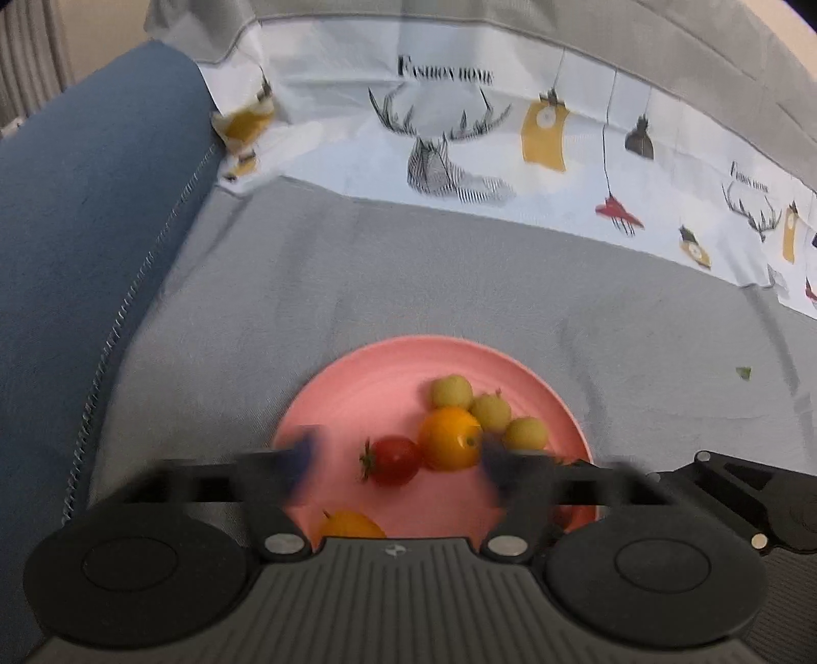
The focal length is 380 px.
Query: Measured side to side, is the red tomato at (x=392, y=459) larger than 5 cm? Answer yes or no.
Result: no
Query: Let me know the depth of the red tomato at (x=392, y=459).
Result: 20.0 cm from the camera.
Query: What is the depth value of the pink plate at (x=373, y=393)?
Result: Estimated at 24.1 cm.
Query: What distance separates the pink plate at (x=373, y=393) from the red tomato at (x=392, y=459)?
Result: I'd say 5.3 cm.
